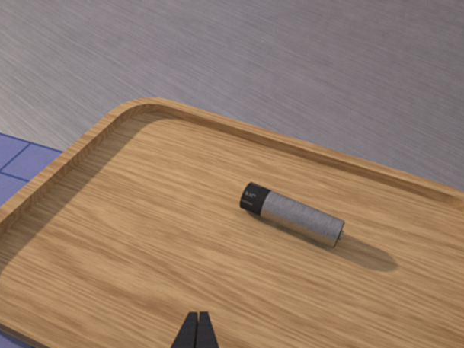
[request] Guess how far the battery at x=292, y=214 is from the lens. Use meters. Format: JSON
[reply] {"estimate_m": 0.195}
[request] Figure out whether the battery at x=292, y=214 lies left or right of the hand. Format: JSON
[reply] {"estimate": "right"}
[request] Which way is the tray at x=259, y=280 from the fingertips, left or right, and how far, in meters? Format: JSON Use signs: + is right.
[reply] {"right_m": 0.023}
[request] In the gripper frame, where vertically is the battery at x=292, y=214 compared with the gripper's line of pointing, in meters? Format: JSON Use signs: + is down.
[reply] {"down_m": -0.006}
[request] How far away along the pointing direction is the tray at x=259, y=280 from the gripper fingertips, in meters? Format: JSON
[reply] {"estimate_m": 0.044}
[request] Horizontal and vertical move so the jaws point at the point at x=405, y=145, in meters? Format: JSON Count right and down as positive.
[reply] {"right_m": 0.123, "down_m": -0.014}
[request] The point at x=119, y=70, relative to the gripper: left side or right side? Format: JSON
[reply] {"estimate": "left"}
